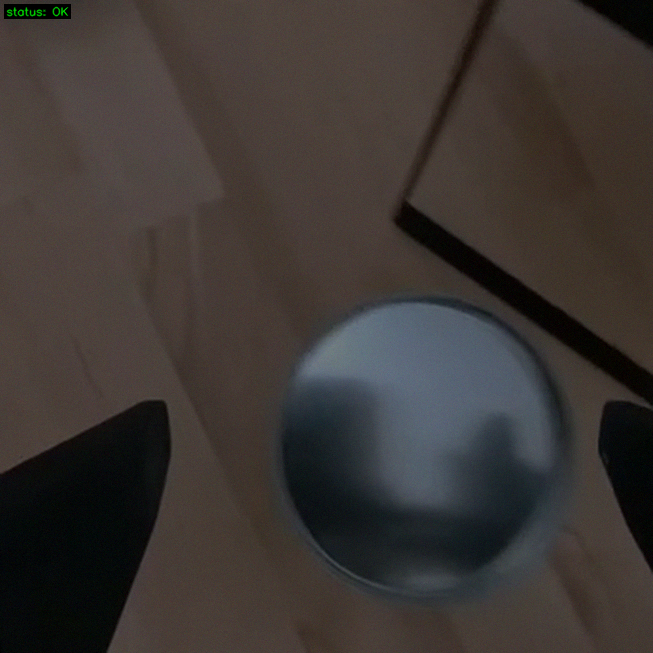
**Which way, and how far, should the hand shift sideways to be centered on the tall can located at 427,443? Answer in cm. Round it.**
right: 1 centimetre

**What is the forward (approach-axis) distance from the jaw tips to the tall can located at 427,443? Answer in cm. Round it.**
2 centimetres

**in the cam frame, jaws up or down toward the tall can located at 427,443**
down

